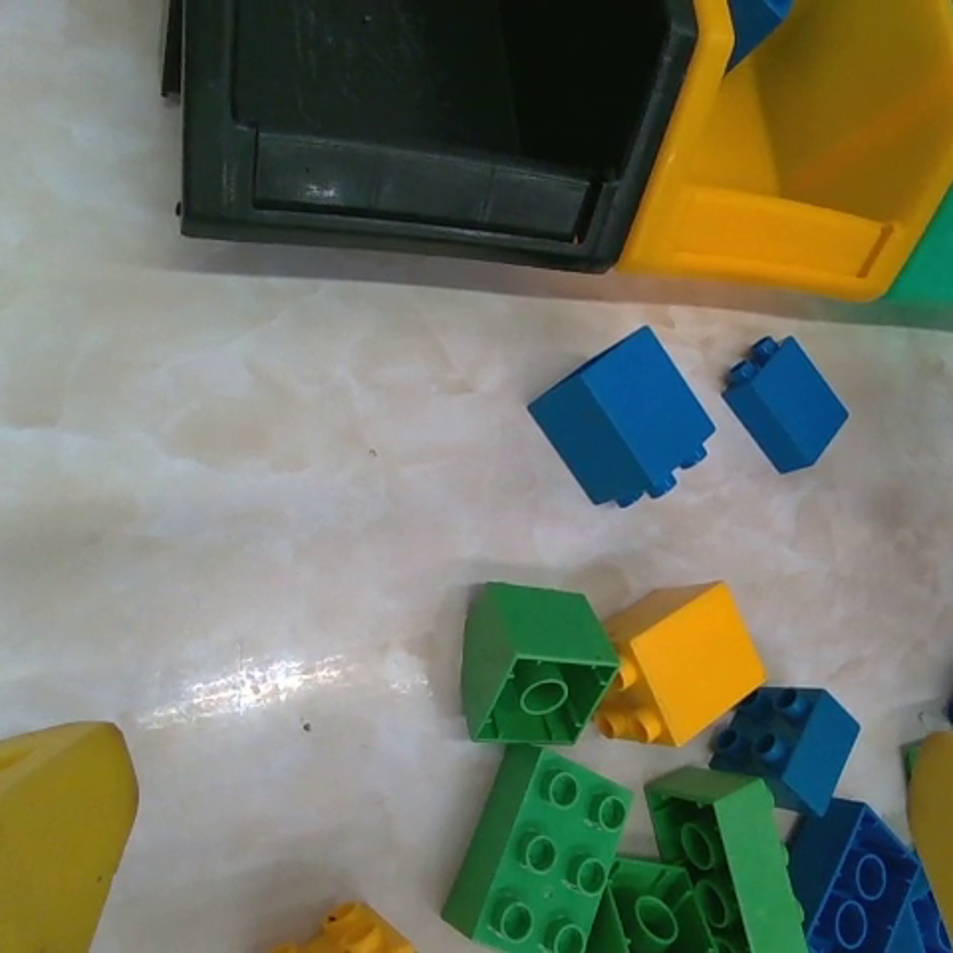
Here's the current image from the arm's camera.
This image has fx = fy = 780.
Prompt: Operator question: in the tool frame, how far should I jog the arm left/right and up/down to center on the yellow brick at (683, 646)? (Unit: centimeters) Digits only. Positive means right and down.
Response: [4.5, 6.2]

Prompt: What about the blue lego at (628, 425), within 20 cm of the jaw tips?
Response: Yes

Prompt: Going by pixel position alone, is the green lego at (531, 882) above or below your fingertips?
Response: Below

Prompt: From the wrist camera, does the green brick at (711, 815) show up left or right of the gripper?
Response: right

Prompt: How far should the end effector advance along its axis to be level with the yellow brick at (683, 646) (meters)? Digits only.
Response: 0.104

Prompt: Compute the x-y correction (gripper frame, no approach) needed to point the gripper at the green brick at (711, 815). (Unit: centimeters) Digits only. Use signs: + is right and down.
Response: [5.5, 11.2]

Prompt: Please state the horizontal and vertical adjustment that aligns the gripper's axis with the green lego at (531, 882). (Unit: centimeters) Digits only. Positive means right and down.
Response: [0.3, 10.2]

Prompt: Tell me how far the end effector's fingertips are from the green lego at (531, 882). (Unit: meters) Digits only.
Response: 0.118

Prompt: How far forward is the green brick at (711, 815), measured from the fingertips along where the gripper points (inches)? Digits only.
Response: 3.6

